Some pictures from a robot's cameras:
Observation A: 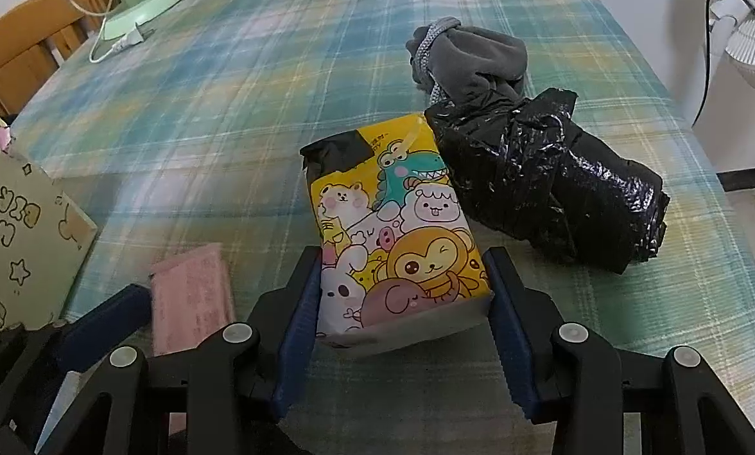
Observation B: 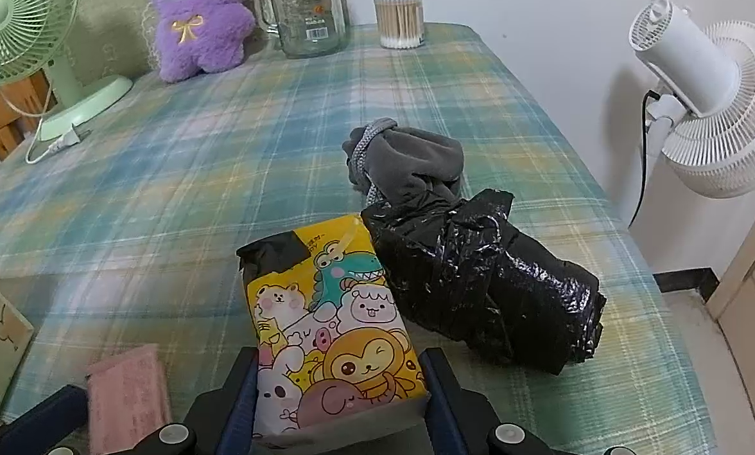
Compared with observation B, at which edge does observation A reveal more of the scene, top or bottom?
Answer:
bottom
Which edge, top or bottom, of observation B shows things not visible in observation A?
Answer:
top
